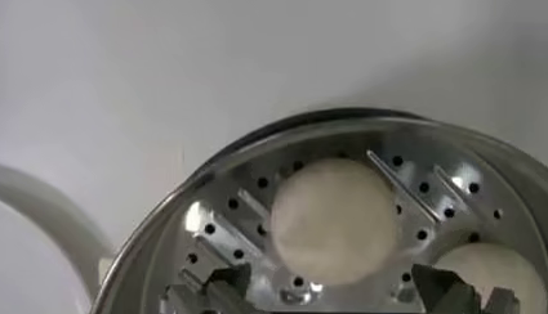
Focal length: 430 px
Estimate depth: the baozi seen at [334, 220]. 22.3 centimetres.
how far is the point at [40, 146] from the baozi seen at [334, 220] in real life 31.6 centimetres.
Distance from camera to the point at [393, 165]: does it exceed 10 centimetres? Yep.
